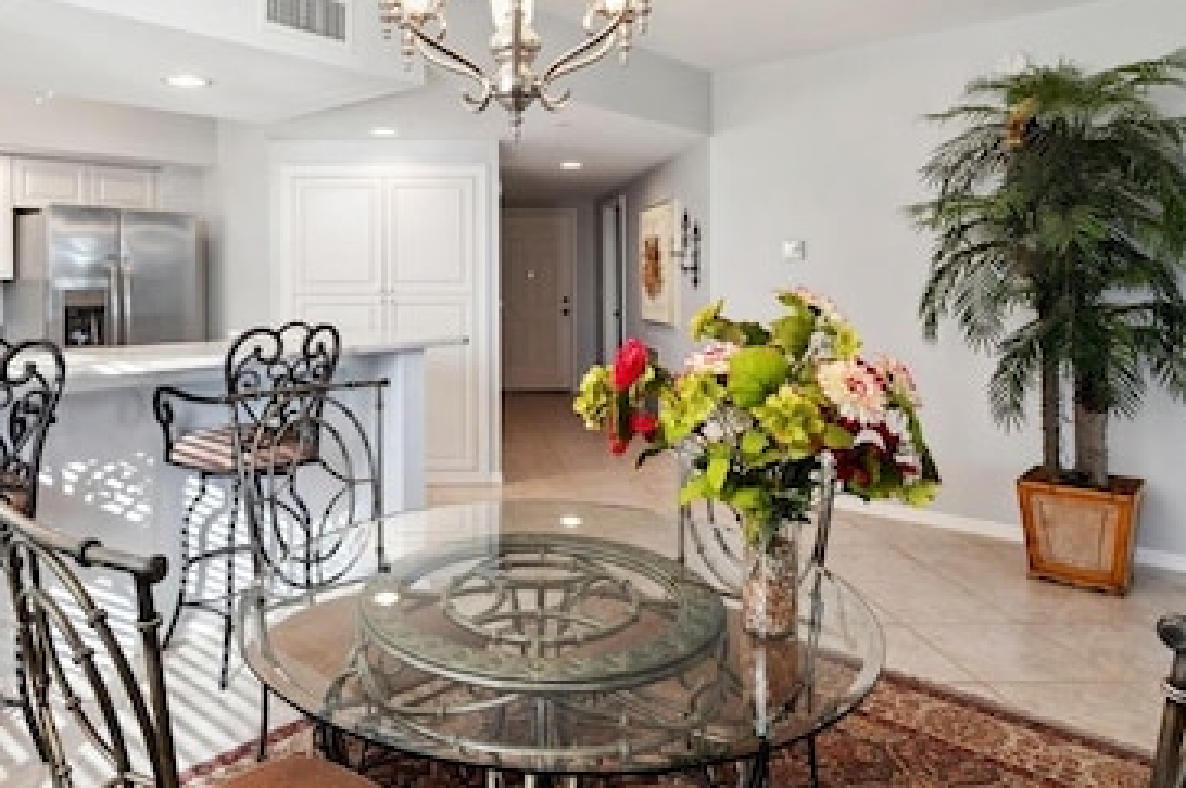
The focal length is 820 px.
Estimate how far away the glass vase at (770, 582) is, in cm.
152.0
